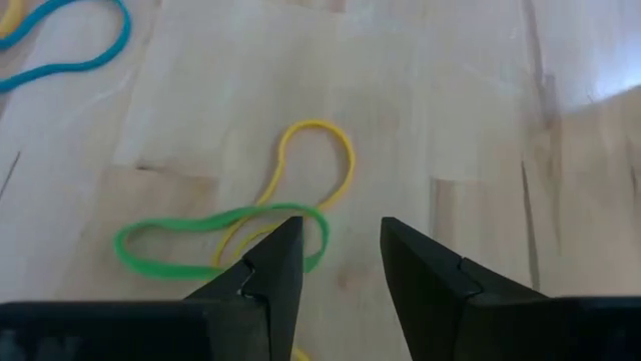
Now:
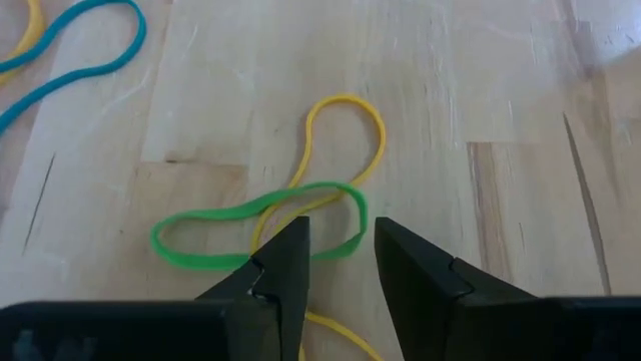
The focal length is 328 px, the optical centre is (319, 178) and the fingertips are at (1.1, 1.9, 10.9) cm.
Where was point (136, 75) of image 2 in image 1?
[115, 77]
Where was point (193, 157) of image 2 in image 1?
[165, 166]
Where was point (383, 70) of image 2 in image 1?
[359, 100]
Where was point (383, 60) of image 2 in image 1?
[360, 90]
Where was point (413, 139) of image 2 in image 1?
[380, 170]
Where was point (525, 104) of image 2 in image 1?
[488, 147]
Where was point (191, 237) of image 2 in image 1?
[156, 245]
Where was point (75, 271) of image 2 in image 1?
[33, 270]
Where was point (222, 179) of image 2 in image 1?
[192, 191]
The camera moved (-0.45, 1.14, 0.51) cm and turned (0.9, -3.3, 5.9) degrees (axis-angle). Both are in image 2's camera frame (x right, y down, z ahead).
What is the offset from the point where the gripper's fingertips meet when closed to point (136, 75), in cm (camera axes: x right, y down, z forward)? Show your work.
Match in image 1: (115, 77)
Lens distortion: small
With the camera's turn undone = (115, 77) rotated by (-0.9, 3.3, -5.9) degrees = (133, 106)
Parallax in y = 106 - 75 = 31 px
Pixels from centre = 106 - 178 = -72 px
Depth = (focal length * move down - pixels from centre * move ahead) / parallax = (328 * 1.14 - (-72) * 0.51) / 31 = (373.92 - (-36.72)) / 31 = 410.64 / 31 = 13.2 cm
Right of the camera = (x - centre x) * depth / focal length = (136 - 319) * 13.2 / 328 = -7.4 cm
Down from the camera = (y - centre y) * depth / focal length = (75 - 178) * 13.2 / 328 = -4.1 cm
From the fingertips = (right, down, depth) - fingertips = (-7.4, -4.1, 13.2) - (1.1, 1.9, 10.9) = (-8.5, -6.0, 2.3) cm
Between the fingers? no
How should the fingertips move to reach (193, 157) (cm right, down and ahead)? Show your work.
Match in image 1: (165, 166)
Lens distortion: small
With the camera's turn undone = (165, 166) rotated by (-0.9, 3.3, -5.9) degrees = (187, 186)
Parallax in y = 186 - 157 = 29 px
Pixels from centre = 186 - 178 = 8 px
Depth = (focal length * move down - pixels from centre * move ahead) / parallax = (328 * 1.14 - 8 * 0.51) / 29 = (373.92 - 4.08) / 29 = 369.84 / 29 = 12.8 cm
Right of the camera = (x - centre x) * depth / focal length = (193 - 319) * 12.8 / 328 = -4.9 cm
Down from the camera = (y - centre y) * depth / focal length = (157 - 178) * 12.8 / 328 = -0.8 cm
From the fingertips = (right, down, depth) - fingertips = (-4.9, -0.8, 12.8) - (1.1, 1.9, 10.9) = (-6.0, -2.7, 1.9) cm
Between the fingers? no
